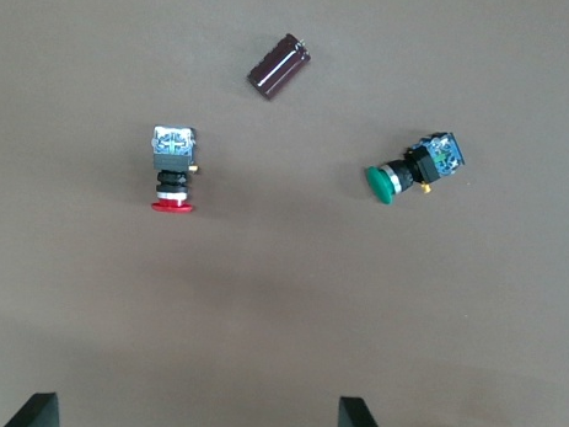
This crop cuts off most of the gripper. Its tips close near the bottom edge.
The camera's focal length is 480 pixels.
Q: what's the in-plane offset to the dark cylindrical capacitor at x=282, y=64 from the tool tip's line
Give it in cm. Answer in a sentence.
A: Go 5.5 cm to the right and 17.5 cm up.
Q: how much further does the gripper need to advance to be level with the dark cylindrical capacitor at x=282, y=64
Give it in cm. Tell me briefly.
A: Still 26.6 cm.
